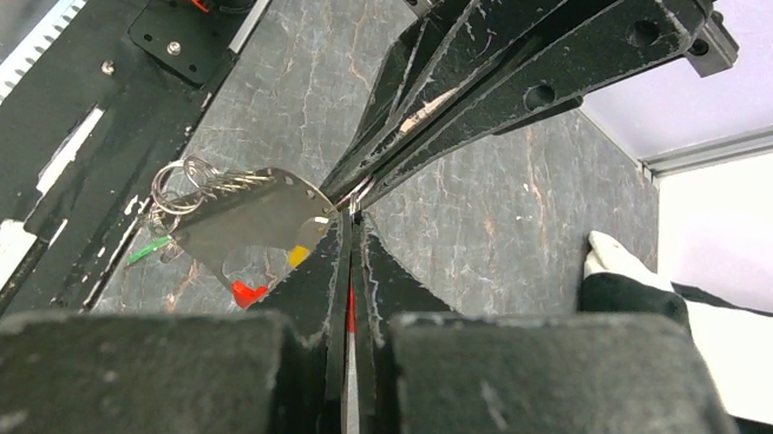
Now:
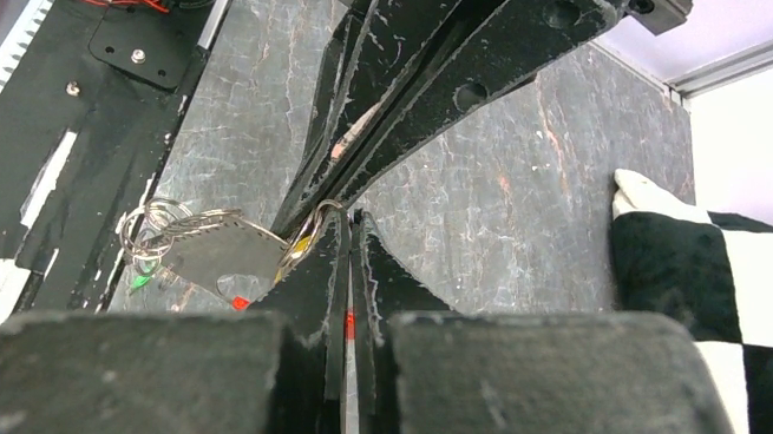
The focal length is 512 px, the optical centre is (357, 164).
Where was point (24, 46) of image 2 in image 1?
[67, 19]
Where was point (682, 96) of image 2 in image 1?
[653, 174]
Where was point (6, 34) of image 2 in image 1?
[52, 5]
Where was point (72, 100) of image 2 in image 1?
[105, 78]
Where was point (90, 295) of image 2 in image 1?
[90, 270]
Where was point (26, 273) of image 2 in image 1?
[32, 238]
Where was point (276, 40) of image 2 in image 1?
[301, 57]
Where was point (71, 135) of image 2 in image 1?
[98, 111]
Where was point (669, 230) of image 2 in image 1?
[637, 294]
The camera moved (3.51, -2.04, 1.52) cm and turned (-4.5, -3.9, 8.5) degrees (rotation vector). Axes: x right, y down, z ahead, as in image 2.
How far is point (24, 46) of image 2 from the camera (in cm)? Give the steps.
Match in image 1: (67, 19)
Lens distortion: small
With the camera's turn undone = (67, 19) rotated by (4.5, 3.9, -8.5) degrees = (85, 23)
Shift in x = 85 - 24 = 61 px
Pixels from centre = 85 - 357 = -272 px
Depth = (focal length * move right - pixels from centre * move ahead) / shift = (512 * 3.51 - (-272) * 1.52) / 61 = (1797.12 - (-413.44)) / 61 = 2210.56 / 61 = 36.2 cm
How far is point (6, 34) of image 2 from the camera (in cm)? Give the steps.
Match in image 1: (52, 5)
Lens distortion: small
With the camera's turn undone = (52, 5) rotated by (4.5, 3.9, -8.5) degrees = (68, 11)
Shift in x = 68 - 6 = 62 px
Pixels from centre = 68 - 357 = -289 px
Depth = (focal length * move right - pixels from centre * move ahead) / shift = (512 * 3.51 - (-289) * 1.52) / 62 = (1797.12 - (-439.28)) / 62 = 2236.4 / 62 = 36.1 cm
